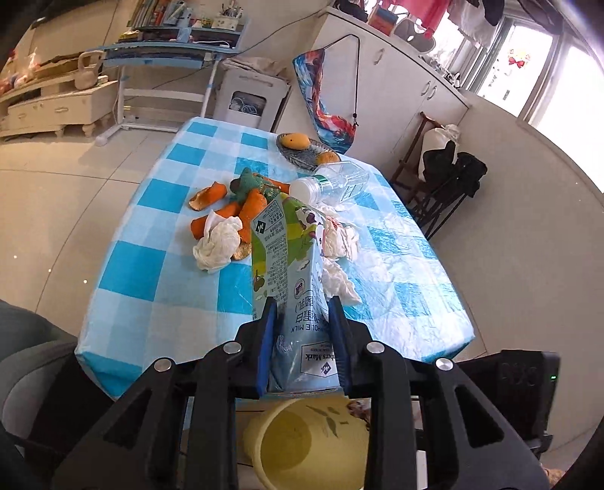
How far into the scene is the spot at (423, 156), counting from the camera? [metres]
1.161 metres
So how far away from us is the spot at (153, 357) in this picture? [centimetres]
12.8 centimetres
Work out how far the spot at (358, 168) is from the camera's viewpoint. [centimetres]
37.3 centimetres
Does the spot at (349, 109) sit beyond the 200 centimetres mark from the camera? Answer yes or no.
No
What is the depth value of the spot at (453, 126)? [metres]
1.196 metres
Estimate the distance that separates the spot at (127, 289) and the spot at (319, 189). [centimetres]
25.4 centimetres
